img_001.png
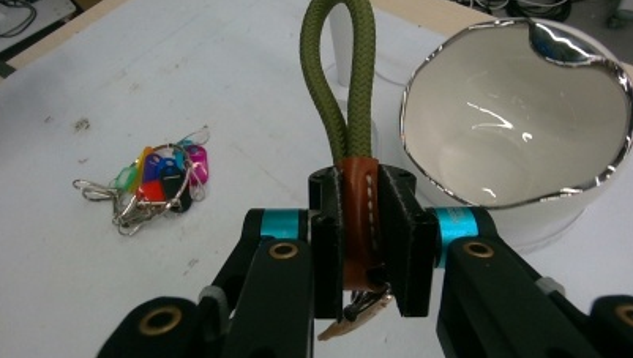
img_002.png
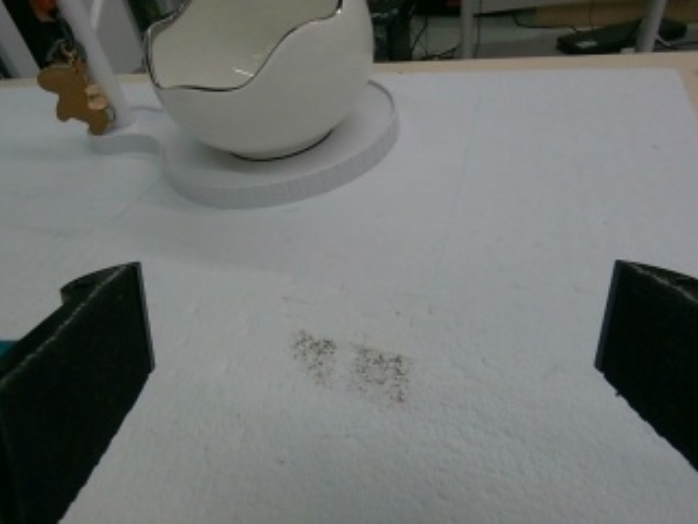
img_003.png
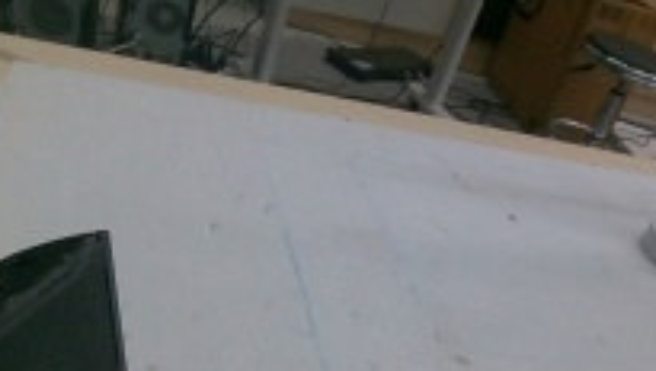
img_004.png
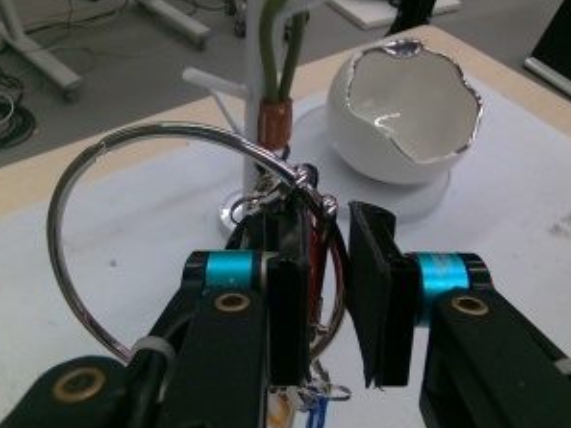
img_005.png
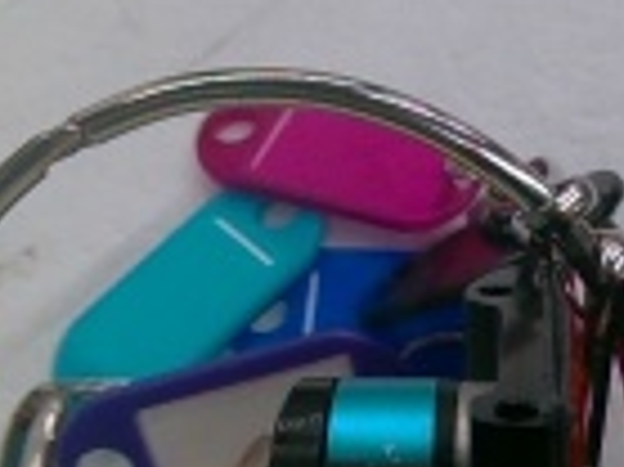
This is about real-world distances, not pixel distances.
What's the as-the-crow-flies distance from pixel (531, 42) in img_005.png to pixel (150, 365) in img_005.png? Approx. 8.4 cm
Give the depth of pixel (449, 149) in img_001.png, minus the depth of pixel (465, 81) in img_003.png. -240.4 cm
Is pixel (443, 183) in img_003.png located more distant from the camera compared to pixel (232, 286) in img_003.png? Yes
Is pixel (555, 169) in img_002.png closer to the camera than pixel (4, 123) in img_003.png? Yes
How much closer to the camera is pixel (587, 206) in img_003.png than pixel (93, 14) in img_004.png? 136.3 cm
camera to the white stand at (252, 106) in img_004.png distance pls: Approx. 26.1 cm
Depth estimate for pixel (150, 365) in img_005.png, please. Approx. 13.8 cm
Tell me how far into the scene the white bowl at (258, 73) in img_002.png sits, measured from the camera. Approx. 23.1 cm
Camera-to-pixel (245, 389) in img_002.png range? Approx. 18.4 cm
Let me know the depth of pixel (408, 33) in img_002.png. Approx. 181.7 cm
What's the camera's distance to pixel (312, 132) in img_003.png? Approx. 42.2 cm
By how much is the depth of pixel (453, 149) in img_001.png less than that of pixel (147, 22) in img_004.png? 153.9 cm
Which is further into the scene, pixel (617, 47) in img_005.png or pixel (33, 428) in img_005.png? Pixel (617, 47) in img_005.png
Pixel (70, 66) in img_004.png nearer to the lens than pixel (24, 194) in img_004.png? No
